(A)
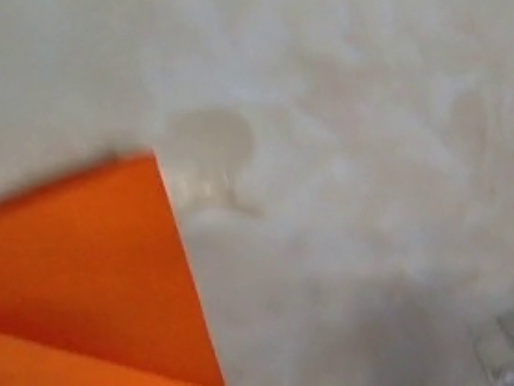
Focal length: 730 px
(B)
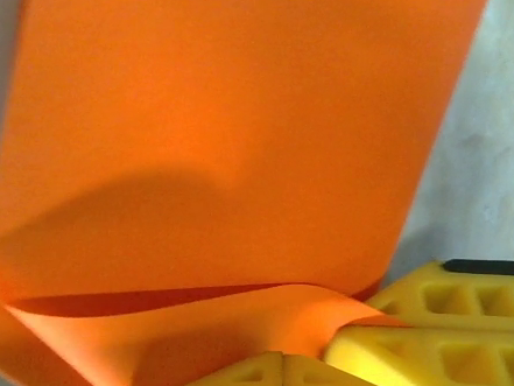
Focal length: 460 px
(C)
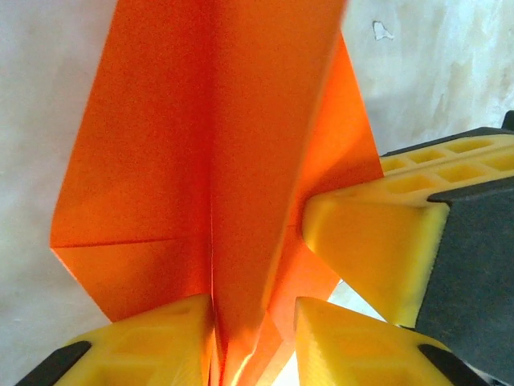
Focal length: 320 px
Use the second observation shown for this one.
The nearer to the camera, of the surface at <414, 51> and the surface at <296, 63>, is the surface at <296, 63>.
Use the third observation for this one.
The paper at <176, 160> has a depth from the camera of 9cm.
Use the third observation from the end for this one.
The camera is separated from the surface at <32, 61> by 15cm.
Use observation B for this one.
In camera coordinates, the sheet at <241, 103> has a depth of 8cm.
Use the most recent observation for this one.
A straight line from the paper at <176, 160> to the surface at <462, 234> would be 7cm long.
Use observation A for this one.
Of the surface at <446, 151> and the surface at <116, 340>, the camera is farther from the surface at <446, 151>.
